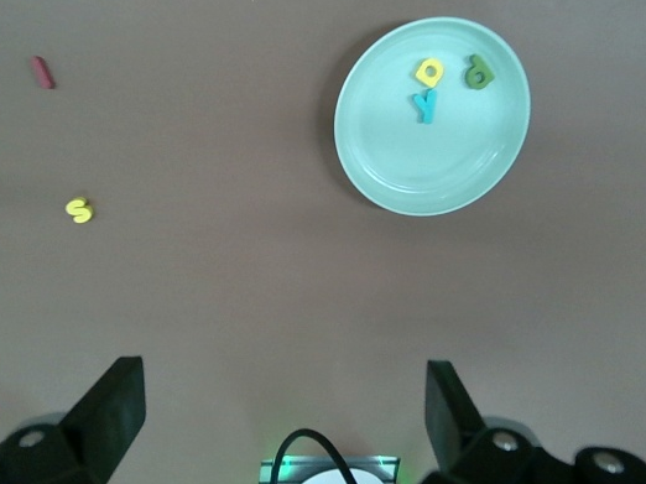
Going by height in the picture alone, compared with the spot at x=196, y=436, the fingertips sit higher.
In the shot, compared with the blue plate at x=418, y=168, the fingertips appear lower.
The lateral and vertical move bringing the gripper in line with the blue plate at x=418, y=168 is 11.8 centimeters to the right and 4.8 centimeters up.
